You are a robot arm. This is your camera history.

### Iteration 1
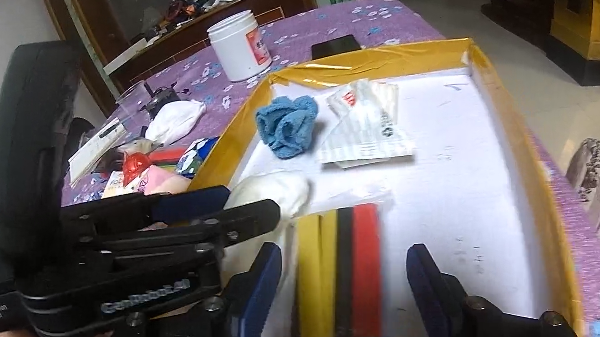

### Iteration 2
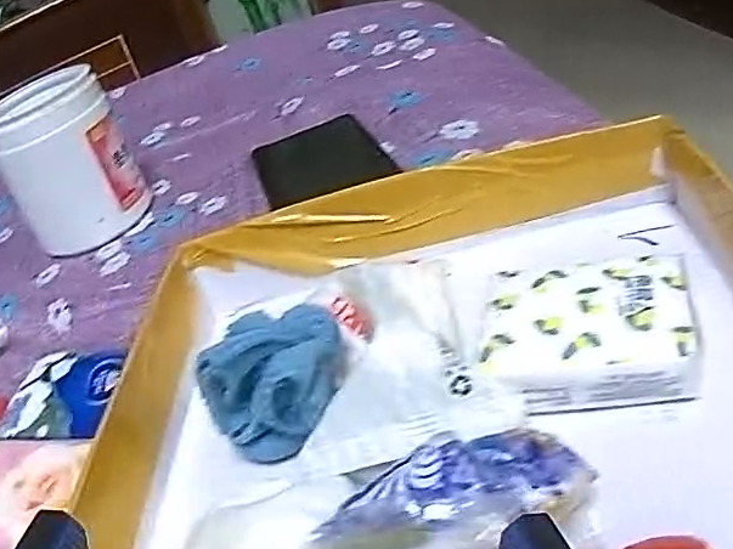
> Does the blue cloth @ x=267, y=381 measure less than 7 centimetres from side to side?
Yes.
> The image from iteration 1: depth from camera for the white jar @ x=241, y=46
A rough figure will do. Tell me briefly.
Its depth is about 40 centimetres.
